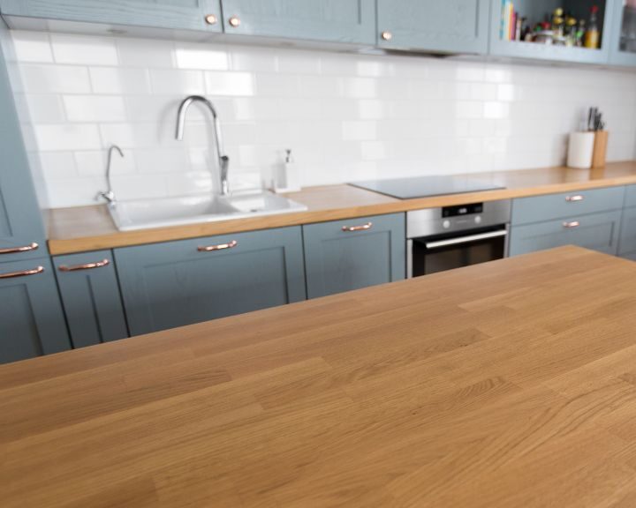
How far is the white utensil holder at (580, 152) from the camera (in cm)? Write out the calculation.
Endpoints: (580, 131), (580, 169)
Real size ~ 25.4 cm
Apparent size = 169 - 131 = 38 px
Focal length ~ 460 px
Depth = focal length * real size / apparent size = 460 * 25.4 / 38 = 307.5 cm
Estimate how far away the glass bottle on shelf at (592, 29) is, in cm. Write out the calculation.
Endpoints: (594, 5), (590, 48)
Real size ~ 26.4 cm
Apparent size = sqrt((594 - 590)**2 + (48 - 5)**2) = 43 px
Depth = focal length * real size / apparent size = 460 * 26.4 / 43 = 282.4 cm
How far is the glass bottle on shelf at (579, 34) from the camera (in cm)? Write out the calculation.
Endpoints: (580, 19), (576, 46)
Real size ~ 16.8 cm
Apparent size = sqrt((580 - 576)**2 + (46 - 19)**2) = 27 px
Depth = focal length * real size / apparent size = 460 * 16.8 / 27 = 286.2 cm
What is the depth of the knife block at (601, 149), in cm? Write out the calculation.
Endpoints: (602, 129), (598, 168)
Real size ~ 26.2 cm
Apparent size = sqrt((602 - 598)**2 + (168 - 129)**2) = 39 px
Depth = focal length * real size / apparent size = 460 * 26.2 / 39 = 309.0 cm
